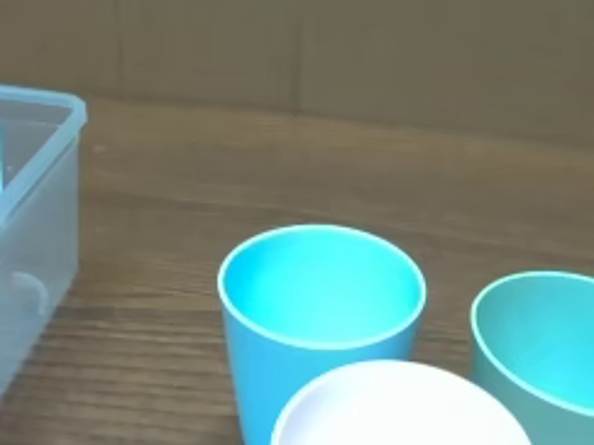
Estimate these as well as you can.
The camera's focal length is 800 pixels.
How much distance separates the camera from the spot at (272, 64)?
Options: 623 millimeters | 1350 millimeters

623 millimeters

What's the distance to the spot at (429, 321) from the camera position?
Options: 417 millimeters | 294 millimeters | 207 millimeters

417 millimeters

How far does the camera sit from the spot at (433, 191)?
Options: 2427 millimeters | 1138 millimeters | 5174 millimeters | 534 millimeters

534 millimeters

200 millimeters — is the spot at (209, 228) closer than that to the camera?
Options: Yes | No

No

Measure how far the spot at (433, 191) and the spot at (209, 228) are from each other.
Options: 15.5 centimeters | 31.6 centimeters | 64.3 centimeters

15.5 centimeters

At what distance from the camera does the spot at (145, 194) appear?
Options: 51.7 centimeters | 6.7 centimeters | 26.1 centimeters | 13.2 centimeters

51.7 centimeters

